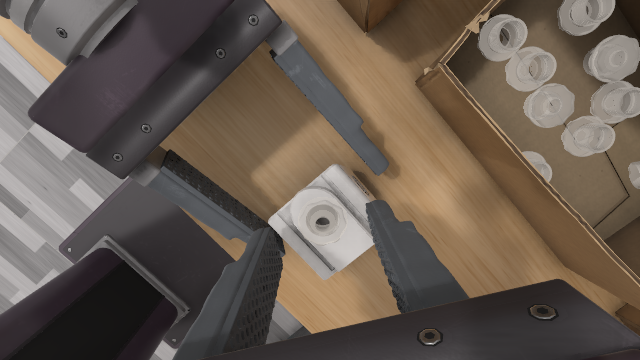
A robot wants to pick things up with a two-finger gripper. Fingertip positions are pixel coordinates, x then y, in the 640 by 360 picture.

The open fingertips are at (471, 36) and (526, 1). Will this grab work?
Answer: No

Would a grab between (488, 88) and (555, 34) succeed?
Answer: Yes

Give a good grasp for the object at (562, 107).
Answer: [[494, 91], [557, 45]]

